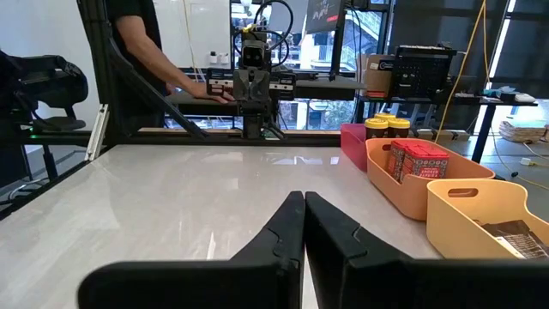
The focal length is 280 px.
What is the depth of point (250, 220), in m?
0.426
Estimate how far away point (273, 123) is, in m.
0.819
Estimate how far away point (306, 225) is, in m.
0.084
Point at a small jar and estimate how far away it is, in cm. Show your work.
Location: (376, 125)
Edge pixels: (365, 129), (388, 126)
Apparent span = √((388 - 365)² + (129 - 126)²) = 23 px
Actual span ≈ 4.9 cm
Distance = focal length · actual span / apparent span = 280 · 4.9 / 23 = 59.7 cm
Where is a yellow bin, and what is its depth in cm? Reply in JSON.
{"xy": [486, 201], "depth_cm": 39.6}
